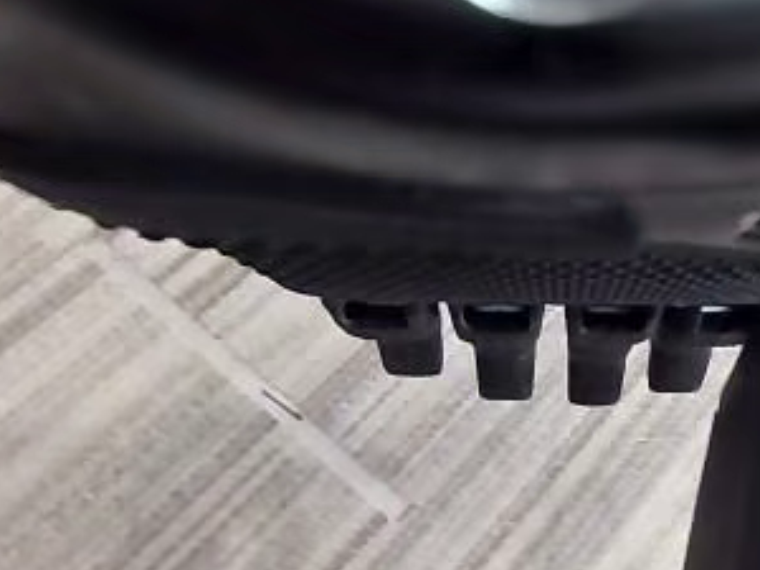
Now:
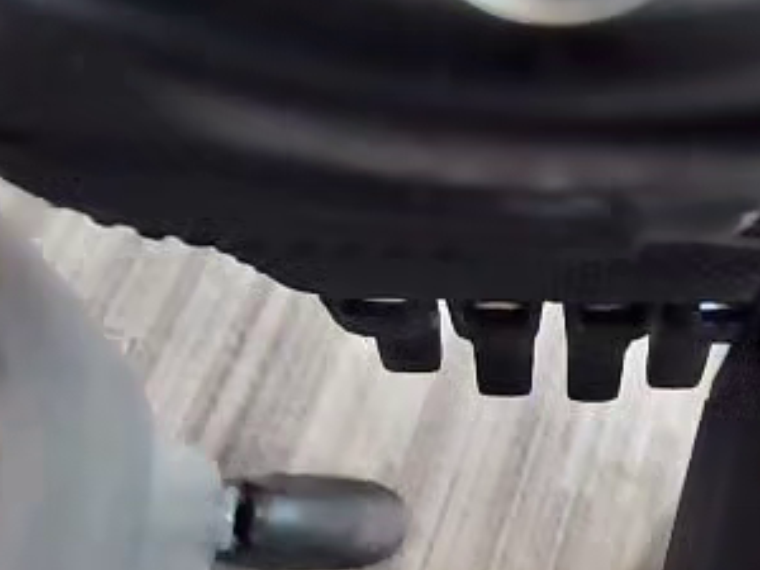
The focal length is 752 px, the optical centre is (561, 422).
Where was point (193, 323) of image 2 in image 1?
[429, 501]
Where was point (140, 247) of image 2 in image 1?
[410, 417]
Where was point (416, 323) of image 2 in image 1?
on the gripper
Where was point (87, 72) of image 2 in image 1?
on the gripper
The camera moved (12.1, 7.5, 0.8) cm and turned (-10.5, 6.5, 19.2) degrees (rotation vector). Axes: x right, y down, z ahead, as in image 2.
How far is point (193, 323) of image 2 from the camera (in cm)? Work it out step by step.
Match in image 1: (429, 501)
Lens distortion: small
With the camera's turn undone = (429, 501) rotated by (10.5, -6.5, -19.2) degrees = (353, 420)
Disparity in x = 353 − 193 = 160 px
Pixels from centre = 353 − 561 = -208 px
Depth = (focal length × move right − pixels from centre × move ahead) / disparity = (752 × 12.1 − (-208) × 0.8) / 160 = (9099.2 − (-166.4)) / 160 = 9265.6 / 160 = 57.9 cm
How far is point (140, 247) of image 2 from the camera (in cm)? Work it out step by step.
Match in image 1: (410, 417)
Lens distortion: small
With the camera's turn undone = (410, 417) rotated by (10.5, -6.5, -19.2) degrees = (301, 345)
Disparity in x = 301 − 140 = 161 px
Pixels from centre = 301 − 561 = -260 px
Depth = (focal length × move right − pixels from centre × move ahead) / disparity = (752 × 12.1 − (-260) × 0.8) / 161 = (9099.2 − (-208)) / 161 = 9307.2 / 161 = 57.8 cm
